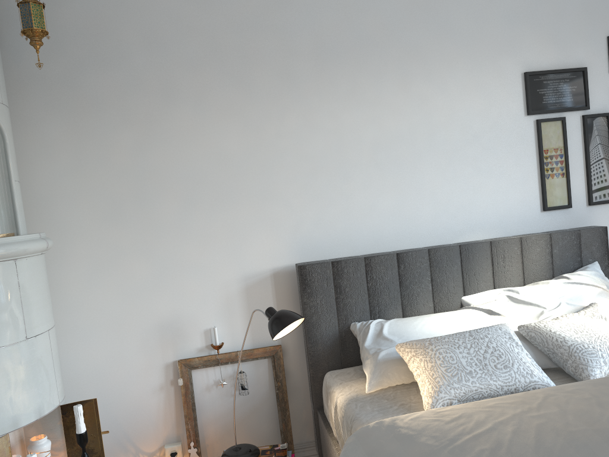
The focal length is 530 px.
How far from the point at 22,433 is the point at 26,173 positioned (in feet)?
3.88

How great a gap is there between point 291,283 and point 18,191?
1.32 m

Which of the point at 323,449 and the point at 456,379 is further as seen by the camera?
the point at 323,449

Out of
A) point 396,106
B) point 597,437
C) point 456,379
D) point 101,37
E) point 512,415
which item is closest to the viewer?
point 597,437

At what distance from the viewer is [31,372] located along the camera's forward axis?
80.0 inches

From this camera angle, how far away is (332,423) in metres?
2.29

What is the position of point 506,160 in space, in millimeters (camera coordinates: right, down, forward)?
(1103, -422, 2880)

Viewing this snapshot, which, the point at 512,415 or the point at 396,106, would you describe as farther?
the point at 396,106

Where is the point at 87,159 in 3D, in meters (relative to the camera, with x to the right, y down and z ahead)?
(-1.06, -0.38, 2.56)

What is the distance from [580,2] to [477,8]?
1.97ft

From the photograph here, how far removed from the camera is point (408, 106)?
2.78 metres

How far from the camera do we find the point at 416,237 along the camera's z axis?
2.83m

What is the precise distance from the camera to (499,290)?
8.88 feet

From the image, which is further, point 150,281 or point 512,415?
point 150,281

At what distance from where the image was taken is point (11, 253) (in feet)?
6.38

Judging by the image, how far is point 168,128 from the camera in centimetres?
261

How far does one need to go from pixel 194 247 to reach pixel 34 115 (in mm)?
982

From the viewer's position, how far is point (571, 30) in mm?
2895

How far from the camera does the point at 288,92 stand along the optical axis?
8.82 ft

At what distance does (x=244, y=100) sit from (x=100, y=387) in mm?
1609

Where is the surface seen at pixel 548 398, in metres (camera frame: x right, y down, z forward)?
(0.82, 0.54, 1.77)

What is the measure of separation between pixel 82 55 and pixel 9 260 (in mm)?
1113

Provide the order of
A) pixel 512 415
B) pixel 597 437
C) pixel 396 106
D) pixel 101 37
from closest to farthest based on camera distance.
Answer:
pixel 597 437
pixel 512 415
pixel 101 37
pixel 396 106
